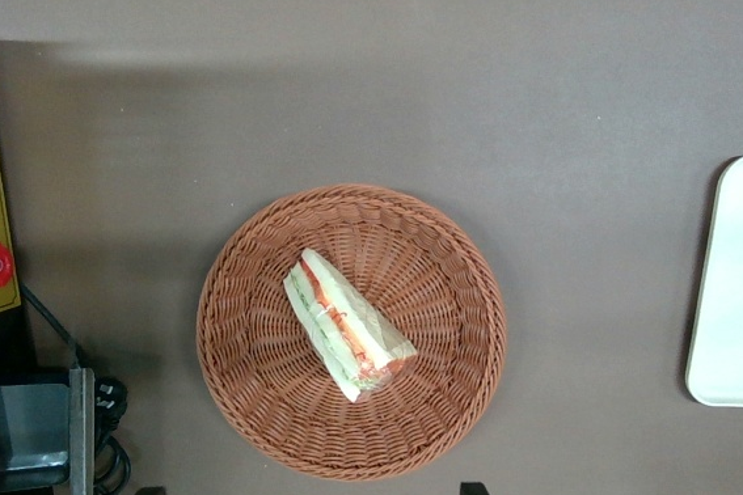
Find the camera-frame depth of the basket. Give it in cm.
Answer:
52.1
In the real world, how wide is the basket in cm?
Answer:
29.1
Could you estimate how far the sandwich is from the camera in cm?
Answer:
43.0
